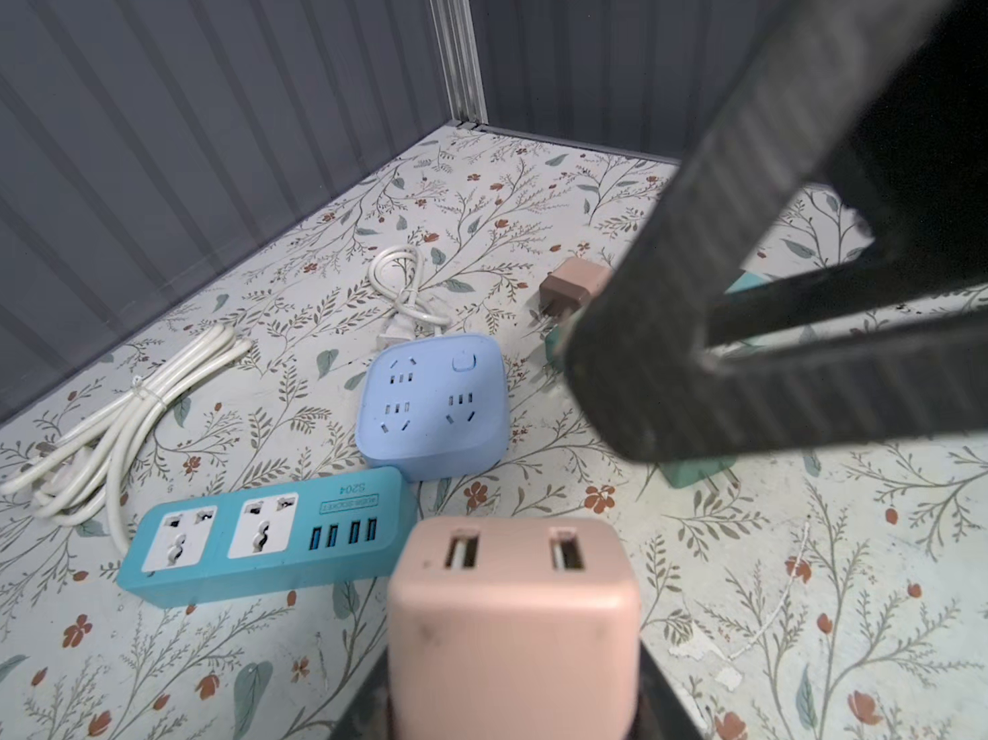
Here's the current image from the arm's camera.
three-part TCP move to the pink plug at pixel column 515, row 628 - Right: 0.1 cm; up: 2.9 cm; back: 1.4 cm
